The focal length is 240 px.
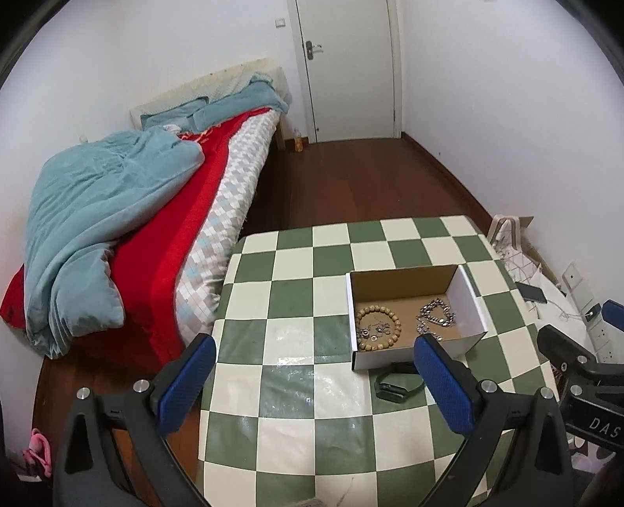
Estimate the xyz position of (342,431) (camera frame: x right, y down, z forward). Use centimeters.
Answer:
(3.8, 22.1, 23.9)

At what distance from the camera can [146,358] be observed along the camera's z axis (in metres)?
0.449

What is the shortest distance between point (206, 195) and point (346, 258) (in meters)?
0.455

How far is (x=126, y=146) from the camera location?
854 mm

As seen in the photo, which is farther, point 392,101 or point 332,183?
point 392,101

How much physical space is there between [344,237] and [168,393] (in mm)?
456

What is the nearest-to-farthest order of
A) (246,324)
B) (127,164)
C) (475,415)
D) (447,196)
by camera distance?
(475,415)
(246,324)
(127,164)
(447,196)

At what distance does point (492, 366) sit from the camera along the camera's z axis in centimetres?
25.6

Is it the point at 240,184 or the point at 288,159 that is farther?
the point at 288,159

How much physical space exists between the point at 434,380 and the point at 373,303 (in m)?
0.294

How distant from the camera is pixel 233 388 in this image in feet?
0.960

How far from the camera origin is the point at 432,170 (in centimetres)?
160.0

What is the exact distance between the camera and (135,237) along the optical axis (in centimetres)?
50.3

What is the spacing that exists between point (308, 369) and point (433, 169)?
1.810m

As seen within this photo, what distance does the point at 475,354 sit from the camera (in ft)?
0.911

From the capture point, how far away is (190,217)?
0.552m

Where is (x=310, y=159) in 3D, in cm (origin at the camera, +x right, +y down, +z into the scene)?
(-1.0, -78.0, 189.3)

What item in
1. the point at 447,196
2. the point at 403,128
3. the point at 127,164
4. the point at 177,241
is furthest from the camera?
the point at 403,128

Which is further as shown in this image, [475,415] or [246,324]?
[246,324]

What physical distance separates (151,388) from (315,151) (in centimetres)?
218.7

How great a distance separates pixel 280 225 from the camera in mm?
1285

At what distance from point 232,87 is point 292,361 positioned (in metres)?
2.179

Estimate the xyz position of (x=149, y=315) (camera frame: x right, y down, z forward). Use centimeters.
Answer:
(-31.8, 11.8, 38.0)
